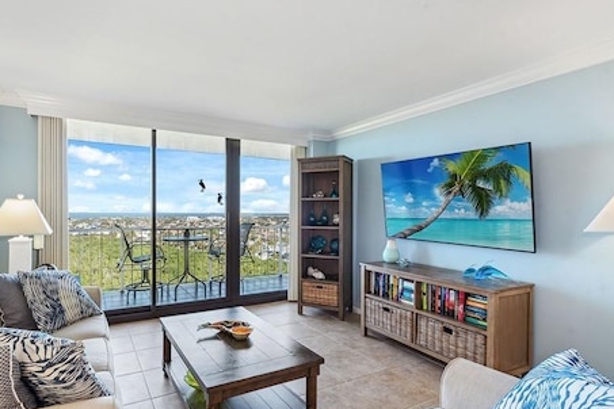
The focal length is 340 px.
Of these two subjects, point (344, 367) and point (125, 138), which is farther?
point (125, 138)

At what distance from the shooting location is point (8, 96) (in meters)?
2.97

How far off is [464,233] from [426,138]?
1.04m

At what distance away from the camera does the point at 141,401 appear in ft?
6.90

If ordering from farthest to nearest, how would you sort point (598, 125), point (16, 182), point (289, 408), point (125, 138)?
1. point (125, 138)
2. point (16, 182)
3. point (598, 125)
4. point (289, 408)

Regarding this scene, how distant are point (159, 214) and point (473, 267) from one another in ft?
11.2

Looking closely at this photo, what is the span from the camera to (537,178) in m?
2.79

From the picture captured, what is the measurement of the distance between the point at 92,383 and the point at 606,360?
122 inches

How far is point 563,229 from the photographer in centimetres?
265

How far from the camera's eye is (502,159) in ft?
9.54

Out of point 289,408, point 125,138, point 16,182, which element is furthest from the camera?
point 125,138

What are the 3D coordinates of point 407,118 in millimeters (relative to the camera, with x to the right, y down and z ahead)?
(1040, -917, 3792)

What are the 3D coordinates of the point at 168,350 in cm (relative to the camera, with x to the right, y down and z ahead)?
(-111, 116, 252)

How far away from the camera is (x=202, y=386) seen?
5.20 ft

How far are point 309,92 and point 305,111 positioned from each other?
23.3 inches

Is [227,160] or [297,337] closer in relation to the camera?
[297,337]

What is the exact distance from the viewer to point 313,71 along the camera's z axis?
2714mm

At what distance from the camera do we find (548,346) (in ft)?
8.93

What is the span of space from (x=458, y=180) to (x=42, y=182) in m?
4.05

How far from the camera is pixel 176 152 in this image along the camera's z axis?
13.4 ft

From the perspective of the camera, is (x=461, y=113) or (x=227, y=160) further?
(x=227, y=160)

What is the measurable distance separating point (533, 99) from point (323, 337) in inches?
108

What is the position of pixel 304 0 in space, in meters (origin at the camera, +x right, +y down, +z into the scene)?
(-0.03, -1.07, 1.81)
